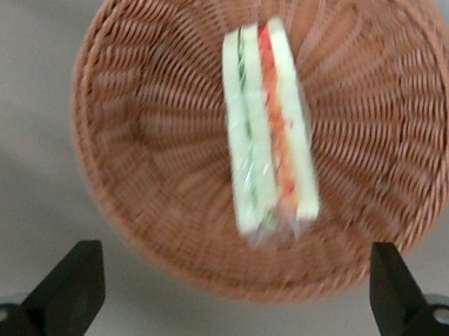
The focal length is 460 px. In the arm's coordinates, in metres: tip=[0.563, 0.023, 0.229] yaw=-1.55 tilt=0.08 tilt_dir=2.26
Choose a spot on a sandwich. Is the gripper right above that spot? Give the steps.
Sandwich: at (269, 127)
Going straight down, the gripper lands at: (267, 140)
Gap right in the image: about 0.001 m
Gap up in the image: about 0.007 m
Image right, in the arm's axes = (cos(yaw), sin(yaw)) = (cos(-1.55), sin(-1.55)) = (0.021, -1.000)
Image up, in the arm's axes = (-sin(yaw), cos(yaw)) = (1.000, 0.021)
Move = gap right * image right + gap up * image up = 0.001 * (0.021, -1.000) + 0.007 * (1.000, 0.021) = (0.007, -0.001) m
Goal = tip + move = (0.563, 0.023) + (0.007, -0.001) = (0.570, 0.022) m
Length of the move = sqrt(0.007^2 + (-0.001)^2) = 0.007 m
Lined up (within 0.02 m)? 0.007 < 0.02, so yes
